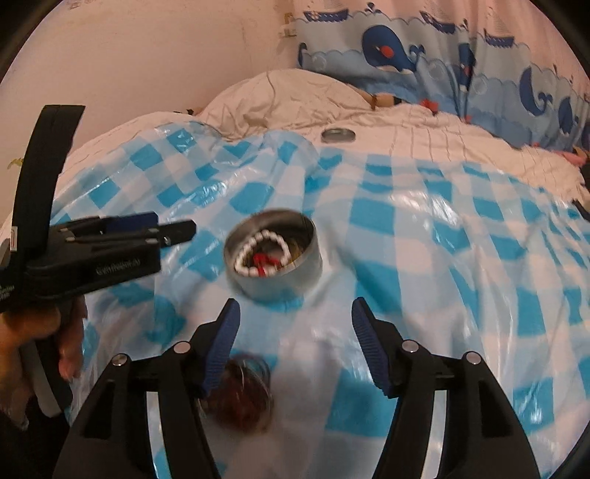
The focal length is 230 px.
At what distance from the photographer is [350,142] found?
56.6 cm

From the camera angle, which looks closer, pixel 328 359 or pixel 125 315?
pixel 328 359

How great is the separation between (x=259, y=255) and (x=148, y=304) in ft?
0.511

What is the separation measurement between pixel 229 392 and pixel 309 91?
101.8cm

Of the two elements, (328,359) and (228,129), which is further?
(228,129)

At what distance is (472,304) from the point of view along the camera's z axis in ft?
0.557

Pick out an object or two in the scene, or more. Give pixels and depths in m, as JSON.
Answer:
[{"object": "small lid", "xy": [339, 135], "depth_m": 0.603}, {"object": "pillow", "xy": [288, 95], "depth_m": 0.749}]

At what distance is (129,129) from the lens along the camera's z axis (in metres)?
0.380

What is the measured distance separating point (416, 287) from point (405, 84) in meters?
0.963

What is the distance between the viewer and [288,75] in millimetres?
776

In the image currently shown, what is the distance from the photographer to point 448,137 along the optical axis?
0.509m

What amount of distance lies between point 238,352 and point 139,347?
10.5cm

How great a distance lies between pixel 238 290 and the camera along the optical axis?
0.810 ft

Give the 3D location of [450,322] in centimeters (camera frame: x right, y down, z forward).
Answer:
(11.9, 5.8, 13.9)

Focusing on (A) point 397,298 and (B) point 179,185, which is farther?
(B) point 179,185

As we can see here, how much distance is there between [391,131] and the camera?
23.50 inches

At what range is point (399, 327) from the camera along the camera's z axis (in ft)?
0.558

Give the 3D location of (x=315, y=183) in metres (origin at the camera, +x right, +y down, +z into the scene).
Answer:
(0.035, -0.112, 0.387)
